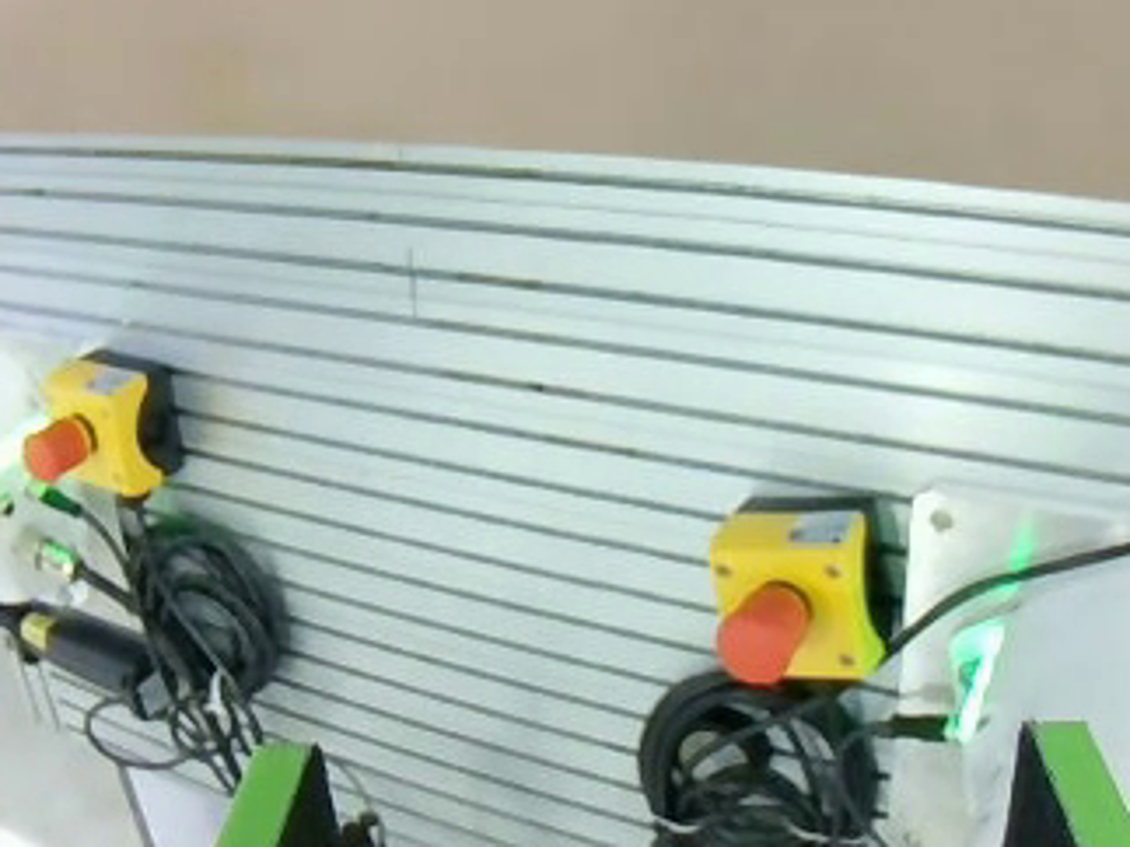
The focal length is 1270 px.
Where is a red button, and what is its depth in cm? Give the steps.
Location: (760, 638)
Endpoints: (738, 676), (787, 586)
Span in the image = sqrt((787 - 738)**2 + (676 - 586)**2) = 102 px
Actual span ~ 4.8 cm
Depth = focal length * actual span / span in the image = 1270 * 4.8 / 102 = 59.8 cm
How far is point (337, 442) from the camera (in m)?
0.778
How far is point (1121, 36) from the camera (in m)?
0.369
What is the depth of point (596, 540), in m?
0.721
